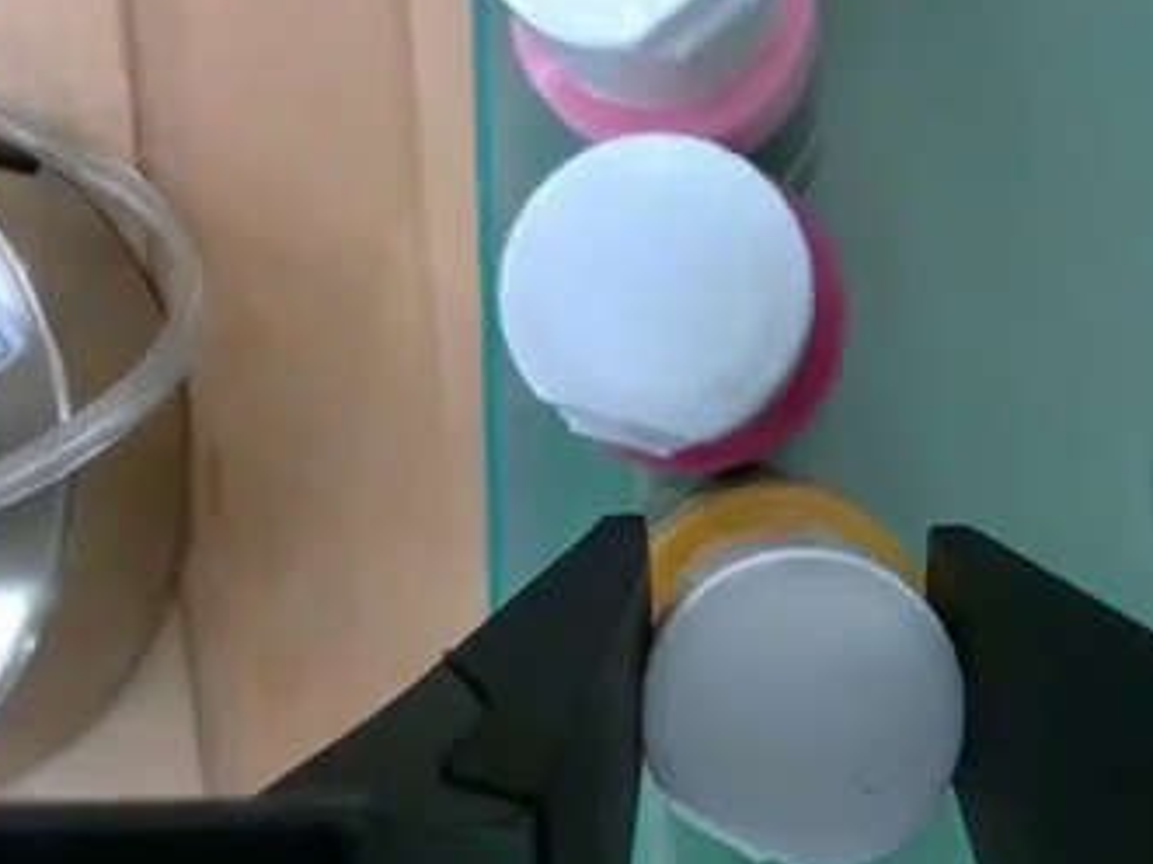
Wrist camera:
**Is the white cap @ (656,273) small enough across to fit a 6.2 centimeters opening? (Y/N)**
Y

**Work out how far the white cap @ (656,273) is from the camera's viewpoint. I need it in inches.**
3.7

